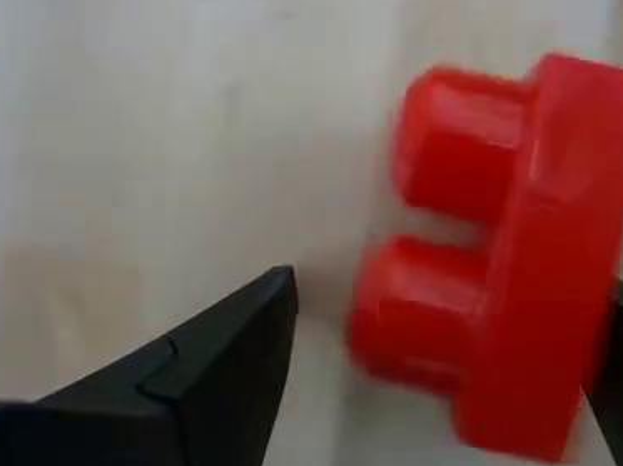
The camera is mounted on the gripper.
**Identify whether the end effector should move up or down in the wrist image to point at the red brick at (523, 263).**
up

**Which side of the fingers is the red brick at (523, 263) on, and how far over? Write numbers in words.**
right by one centimetre

**distance from camera to the red brick at (523, 263)? Write numbers in words.**
eight centimetres

